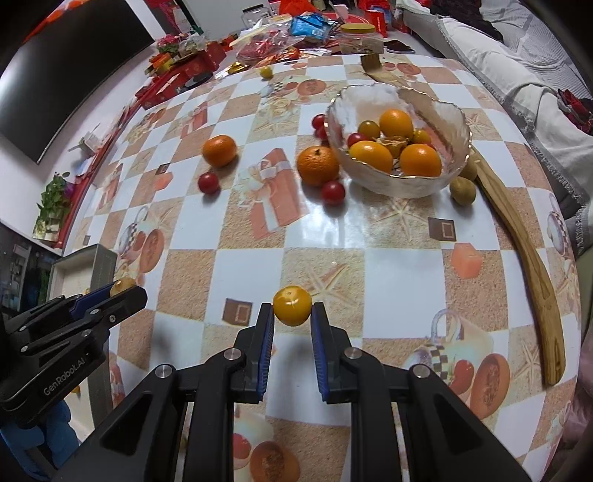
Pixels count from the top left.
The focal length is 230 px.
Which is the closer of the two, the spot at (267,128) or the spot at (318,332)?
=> the spot at (318,332)
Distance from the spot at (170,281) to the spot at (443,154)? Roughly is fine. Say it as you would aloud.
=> twenty-nine centimetres
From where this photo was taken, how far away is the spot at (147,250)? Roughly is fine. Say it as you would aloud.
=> twenty-two centimetres
